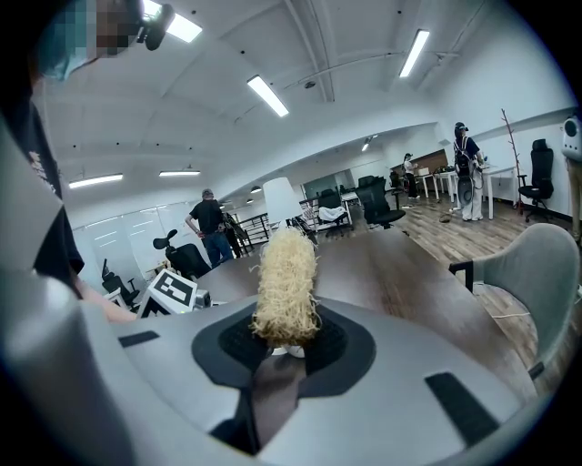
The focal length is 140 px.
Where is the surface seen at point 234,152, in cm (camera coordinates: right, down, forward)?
(-194.7, -270.1, 424.8)

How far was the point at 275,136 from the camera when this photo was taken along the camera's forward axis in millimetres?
3639

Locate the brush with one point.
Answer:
[286,286]

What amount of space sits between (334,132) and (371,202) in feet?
7.953

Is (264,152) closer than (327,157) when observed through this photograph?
Yes

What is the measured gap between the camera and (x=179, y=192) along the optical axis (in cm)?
418.5

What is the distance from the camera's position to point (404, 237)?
1.586 feet

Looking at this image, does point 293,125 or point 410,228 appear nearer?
point 410,228

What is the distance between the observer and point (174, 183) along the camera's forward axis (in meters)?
3.995

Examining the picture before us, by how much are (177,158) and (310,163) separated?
15.730 ft

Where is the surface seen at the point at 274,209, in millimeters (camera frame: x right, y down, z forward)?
(-67, -84, 579)

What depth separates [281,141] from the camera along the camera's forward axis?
11.972ft

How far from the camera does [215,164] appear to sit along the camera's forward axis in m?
4.665

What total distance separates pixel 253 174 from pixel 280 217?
4.291 metres

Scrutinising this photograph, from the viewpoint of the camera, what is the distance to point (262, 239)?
5123mm

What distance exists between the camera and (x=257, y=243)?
16.578 ft

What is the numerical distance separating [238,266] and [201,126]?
400.9 cm

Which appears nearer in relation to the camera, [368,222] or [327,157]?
[368,222]
